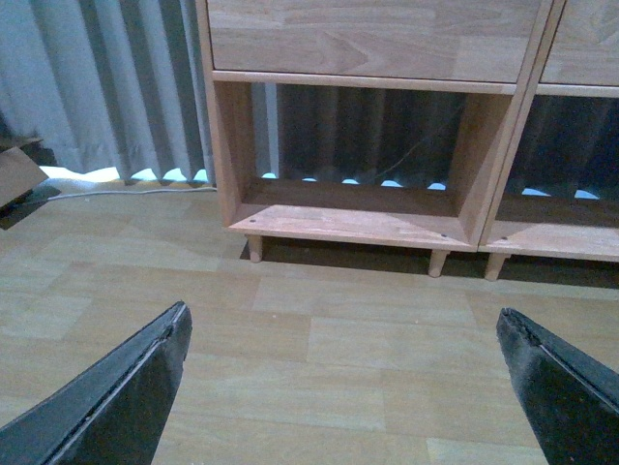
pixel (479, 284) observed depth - 933 mm.
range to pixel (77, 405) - 65 mm.
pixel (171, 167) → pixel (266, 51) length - 708 mm.
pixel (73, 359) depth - 737 mm.
